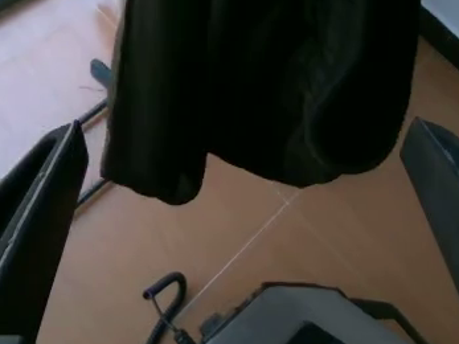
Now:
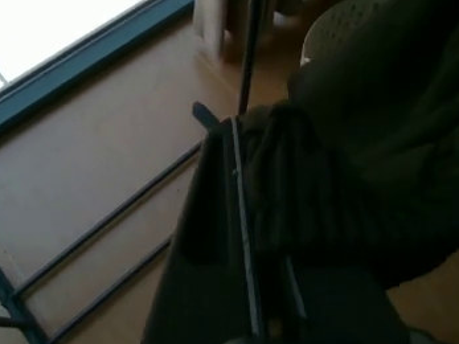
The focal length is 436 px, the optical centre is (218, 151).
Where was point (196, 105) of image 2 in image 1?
[95, 62]
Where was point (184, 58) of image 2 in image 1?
[81, 13]
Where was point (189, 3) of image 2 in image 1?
out of view
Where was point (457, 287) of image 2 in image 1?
[363, 249]
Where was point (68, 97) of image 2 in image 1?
out of view
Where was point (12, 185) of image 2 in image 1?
out of view
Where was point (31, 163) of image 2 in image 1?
out of view
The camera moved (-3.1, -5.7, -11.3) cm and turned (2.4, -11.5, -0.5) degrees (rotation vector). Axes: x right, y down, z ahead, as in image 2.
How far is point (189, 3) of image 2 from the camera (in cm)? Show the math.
In image 1: out of view, so can't triangulate
Estimated depth ≈ 181.1 cm
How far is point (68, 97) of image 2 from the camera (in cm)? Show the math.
In image 1: out of view, so can't triangulate
Estimated depth ≈ 164.8 cm
